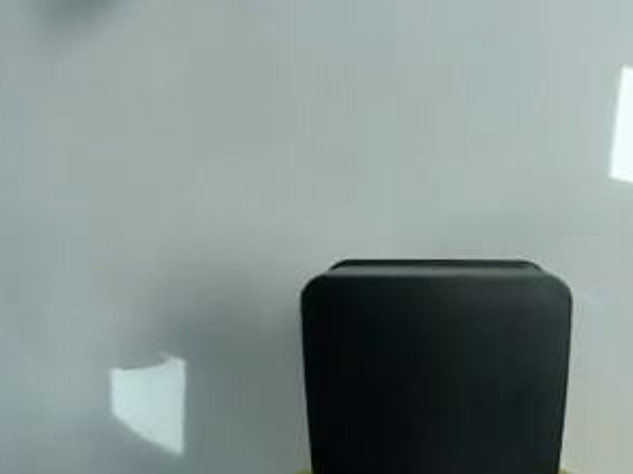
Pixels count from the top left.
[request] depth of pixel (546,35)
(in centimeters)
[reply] 10.8 cm
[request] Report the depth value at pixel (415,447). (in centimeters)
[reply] 7.5 cm
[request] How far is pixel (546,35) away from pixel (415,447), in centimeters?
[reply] 11.2 cm
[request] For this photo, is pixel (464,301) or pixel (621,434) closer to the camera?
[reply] Pixel (464,301)
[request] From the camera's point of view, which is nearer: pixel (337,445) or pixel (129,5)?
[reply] Pixel (337,445)
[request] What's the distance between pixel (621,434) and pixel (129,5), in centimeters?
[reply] 22.7 cm
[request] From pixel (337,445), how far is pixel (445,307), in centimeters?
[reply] 3.3 cm
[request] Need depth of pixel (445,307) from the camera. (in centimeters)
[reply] 7.5 cm
